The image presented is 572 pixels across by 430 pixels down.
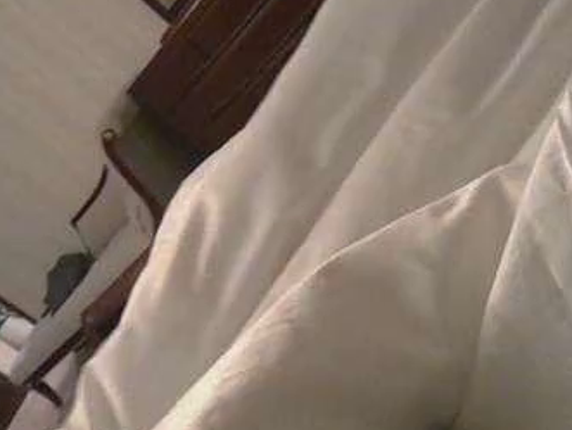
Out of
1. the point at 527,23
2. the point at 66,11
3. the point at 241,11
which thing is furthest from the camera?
the point at 66,11

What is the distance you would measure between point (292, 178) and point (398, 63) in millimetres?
113

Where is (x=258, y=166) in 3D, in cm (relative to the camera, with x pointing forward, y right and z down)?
(43.6, -1.8, -3.0)

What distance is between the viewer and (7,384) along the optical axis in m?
4.646

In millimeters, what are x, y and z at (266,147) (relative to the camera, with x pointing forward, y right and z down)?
(443, -13, -42)

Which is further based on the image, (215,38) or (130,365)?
(215,38)

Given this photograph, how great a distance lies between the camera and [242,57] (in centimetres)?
288.3

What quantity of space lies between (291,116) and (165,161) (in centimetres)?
277.0

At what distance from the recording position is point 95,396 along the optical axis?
381mm

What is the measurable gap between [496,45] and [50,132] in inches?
137.80

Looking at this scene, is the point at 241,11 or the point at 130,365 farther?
the point at 241,11

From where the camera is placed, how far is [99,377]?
38.4 cm

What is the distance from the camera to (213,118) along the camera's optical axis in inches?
119.72

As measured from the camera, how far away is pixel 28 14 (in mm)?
3330

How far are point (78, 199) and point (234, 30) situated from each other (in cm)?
154.1

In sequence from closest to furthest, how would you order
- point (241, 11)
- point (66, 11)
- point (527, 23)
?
1. point (527, 23)
2. point (241, 11)
3. point (66, 11)

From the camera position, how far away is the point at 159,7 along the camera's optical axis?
3219 millimetres

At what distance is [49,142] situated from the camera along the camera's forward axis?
3.675m

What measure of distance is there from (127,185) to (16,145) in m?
0.987

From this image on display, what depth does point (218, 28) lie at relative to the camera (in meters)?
2.839

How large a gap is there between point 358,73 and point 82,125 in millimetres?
3361

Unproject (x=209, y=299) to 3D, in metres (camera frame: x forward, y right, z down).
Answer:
(0.400, -0.045, 0.051)
